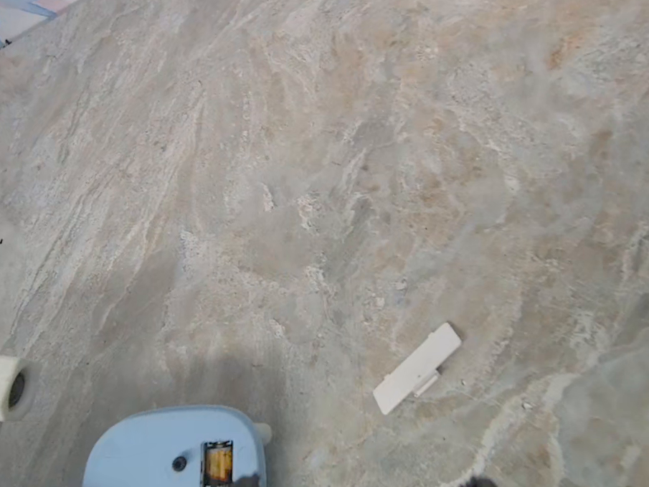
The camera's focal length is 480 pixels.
How far into the scene is the small white cover plate near <416, 369>, counting from the camera?
Roughly 0.268m
Estimate the camera's range to the surface at <395, 270>.
Roughly 0.298m
How far from the camera would you say the surface at <521, 396> is?
Roughly 0.240m
Does the camera see the battery near <216, 465> at a greater distance than the surface at <293, 285>? Yes or no?
No
Along the viewing direction, how far away is the surface at <39, 418>?
Roughly 0.417m
What distance separates the surface at <523, 45> from the camera?
Roughly 0.301m
